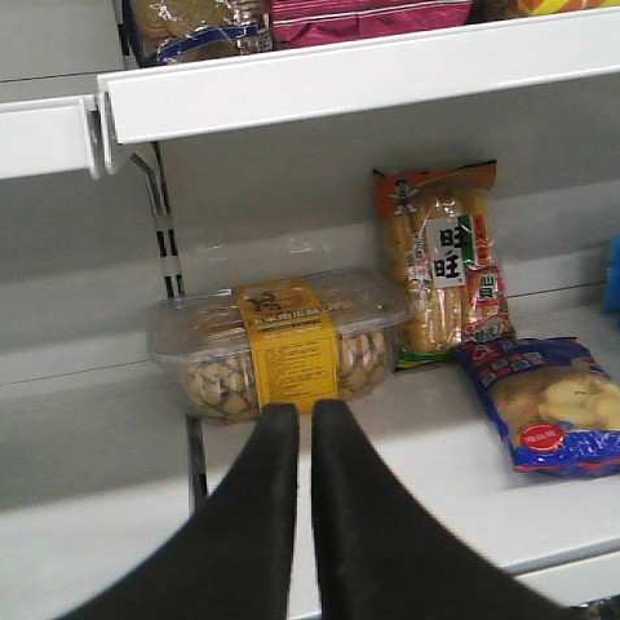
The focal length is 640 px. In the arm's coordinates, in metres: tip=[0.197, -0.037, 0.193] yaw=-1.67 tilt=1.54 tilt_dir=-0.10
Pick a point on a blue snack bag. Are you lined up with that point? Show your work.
Blue snack bag: at (566, 407)
Going straight down, the gripper lands at: (300, 452)
Gap right in the picture: about 0.185 m
Gap up in the picture: about 0.312 m
Picture right, in the arm's axes = (cos(yaw), sin(yaw)) = (cos(-1.67), sin(-1.67)) = (-0.099, -0.995)
Picture up, in the arm's axes = (-sin(yaw), cos(yaw)) = (0.995, -0.099)
Move = gap right * picture right + gap up * picture up = 0.185 * (-0.099, -0.995) + 0.312 * (0.995, -0.099) = (0.292, -0.215) m
New position = tip + move = (0.197, -0.037) + (0.292, -0.215) = (0.489, -0.252) m
Distance to move = sqrt(0.292^2 + (-0.215)^2) = 0.363 m
Lined up (within 0.02 m)? 0.363 >= 0.02, so no
